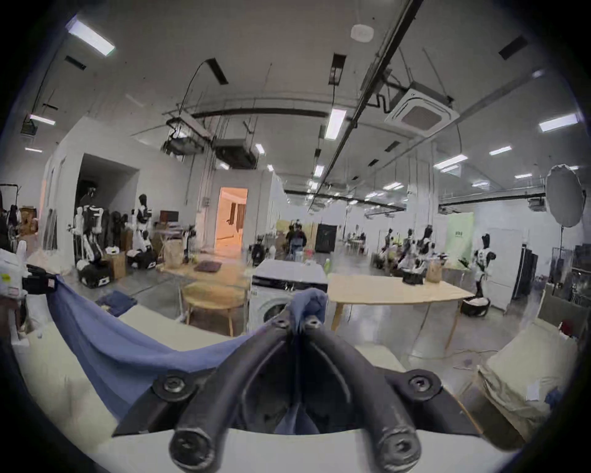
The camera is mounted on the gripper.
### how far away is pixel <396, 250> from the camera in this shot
5.63 m

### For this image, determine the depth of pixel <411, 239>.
4.35 m

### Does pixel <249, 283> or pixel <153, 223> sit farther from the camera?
pixel <153, 223>

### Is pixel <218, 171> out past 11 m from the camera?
no

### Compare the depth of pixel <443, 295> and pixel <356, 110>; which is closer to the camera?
pixel <443, 295>

